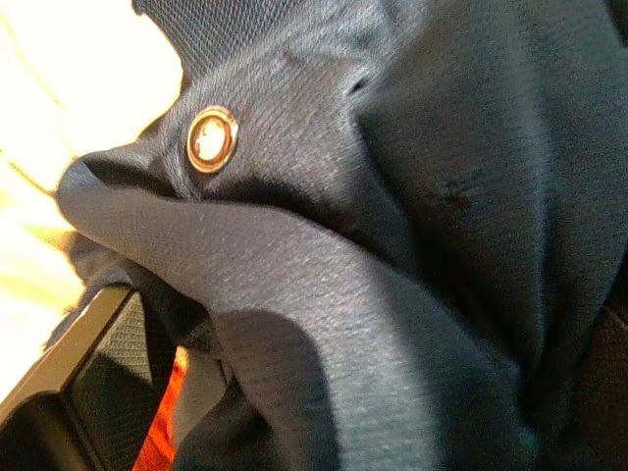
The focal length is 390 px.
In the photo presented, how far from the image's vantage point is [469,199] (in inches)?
2.91

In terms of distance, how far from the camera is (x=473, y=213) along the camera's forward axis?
2.92 inches

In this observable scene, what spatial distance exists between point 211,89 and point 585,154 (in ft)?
0.26

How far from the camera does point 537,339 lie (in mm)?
78

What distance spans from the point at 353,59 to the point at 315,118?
0.052ft

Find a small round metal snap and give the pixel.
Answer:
[213, 139]

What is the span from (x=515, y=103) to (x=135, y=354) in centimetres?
9.3

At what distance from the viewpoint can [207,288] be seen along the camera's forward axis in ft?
0.24

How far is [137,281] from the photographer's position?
0.09m

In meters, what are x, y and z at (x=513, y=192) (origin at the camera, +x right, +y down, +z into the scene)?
(0.038, -0.009, 0.073)

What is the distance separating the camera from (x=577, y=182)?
0.242 feet

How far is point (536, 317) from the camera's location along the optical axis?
76 millimetres

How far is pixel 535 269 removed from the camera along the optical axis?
0.07 m

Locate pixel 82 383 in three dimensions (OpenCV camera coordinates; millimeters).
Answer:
(-39, 24, 64)
